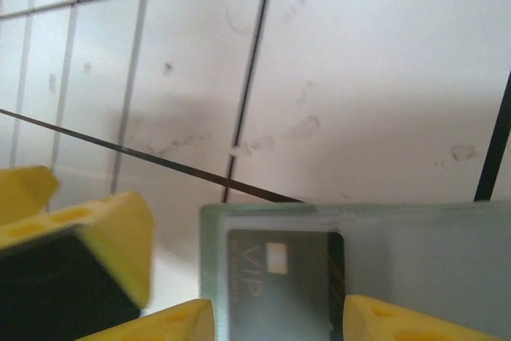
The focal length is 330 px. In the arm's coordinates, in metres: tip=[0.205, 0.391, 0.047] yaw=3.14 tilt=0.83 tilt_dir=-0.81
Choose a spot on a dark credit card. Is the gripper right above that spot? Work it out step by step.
Dark credit card: at (283, 281)
Spot straight below the gripper: (326, 297)
Error right in the image ≈ -0.018 m
Error up in the image ≈ 0.005 m
Image right, in the arm's axes = (cos(yaw), sin(yaw)) = (cos(3.14), sin(3.14)) = (-1.000, 0.002)
Image up, in the arm's axes = (-sin(yaw), cos(yaw)) = (-0.002, -1.000)
Move = error right × image right + error up × image up = -0.018 × (-1.000, 0.002) + 0.005 × (-0.002, -1.000) = (0.018, -0.005) m
Target = tip + move = (0.205, 0.391) + (0.018, -0.005) = (0.223, 0.386) m
Distance to move = √(0.018² + (-0.005)²) = 0.019 m
Lined up (within 0.02 m)? 0.019 < 0.02, so yes
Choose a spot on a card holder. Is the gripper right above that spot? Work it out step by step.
Card holder: at (439, 256)
Spot straight below the gripper: (326, 297)
Error right in the image ≈ 0.035 m
Error up in the image ≈ 0.015 m
Image right, in the arm's axes = (cos(yaw), sin(yaw)) = (cos(3.14), sin(3.14)) = (-1.000, 0.002)
Image up, in the arm's axes = (-sin(yaw), cos(yaw)) = (-0.002, -1.000)
Move = error right × image right + error up × image up = 0.035 × (-1.000, 0.002) + 0.015 × (-0.002, -1.000) = (-0.035, -0.015) m
Target = tip + move = (0.205, 0.391) + (-0.035, -0.015) = (0.170, 0.376) m
Distance to move = √((-0.035)² + (-0.015)²) = 0.038 m
Lined up (within 0.02 m)? 0.038 ≥ 0.02, so no
